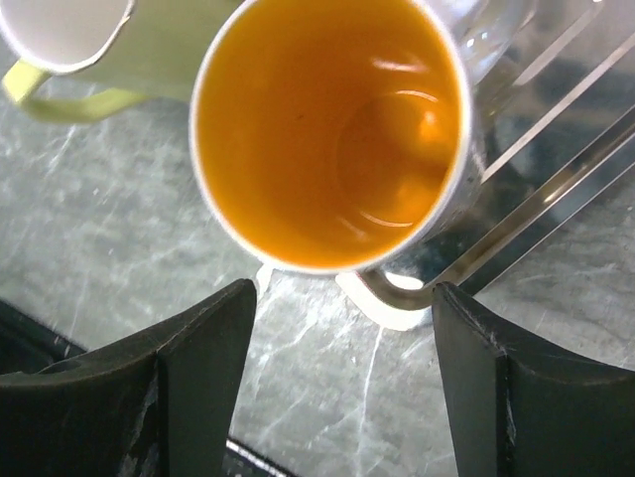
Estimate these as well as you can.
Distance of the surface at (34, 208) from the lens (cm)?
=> about 35.4 cm
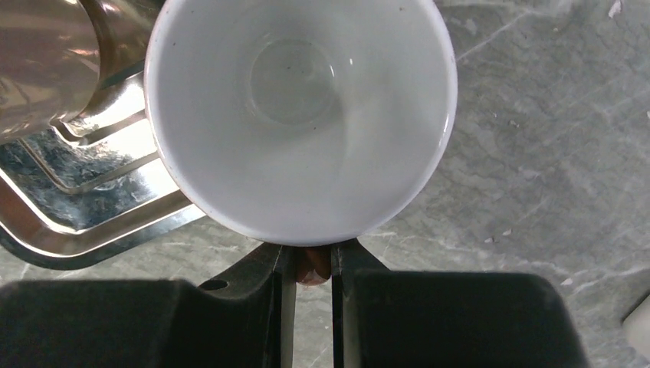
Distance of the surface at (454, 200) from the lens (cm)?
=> about 22.4 cm
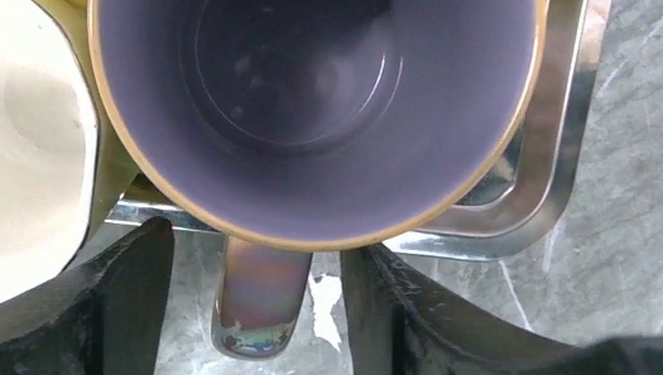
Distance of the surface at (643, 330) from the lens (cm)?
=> about 25.9 cm
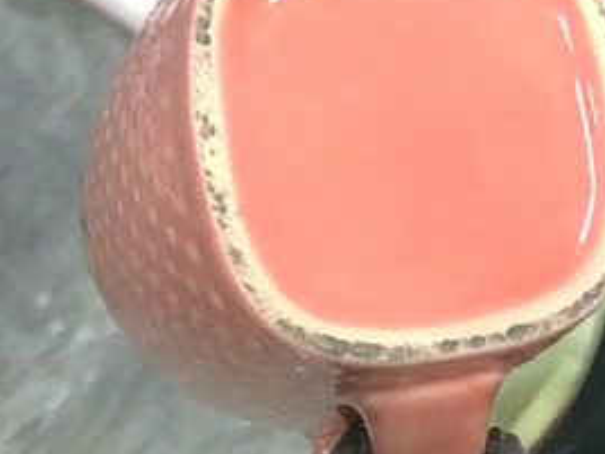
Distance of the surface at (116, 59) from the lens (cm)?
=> about 53.8 cm
